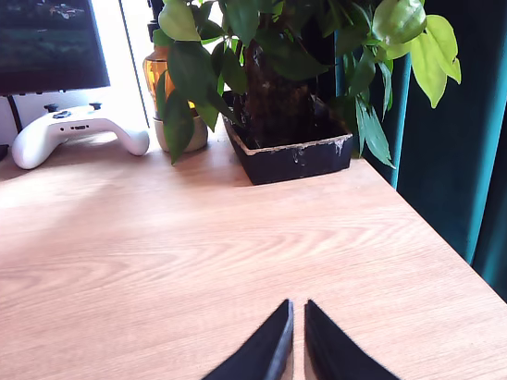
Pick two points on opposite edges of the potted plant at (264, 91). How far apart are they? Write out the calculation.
True span ~ 30.0 cm
Opposite edges: (157, 91), (443, 91)
Span in the image = 443 - 157 = 286 px
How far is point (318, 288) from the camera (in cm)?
31.8
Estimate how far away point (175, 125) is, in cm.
48.3
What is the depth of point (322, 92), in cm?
53.1
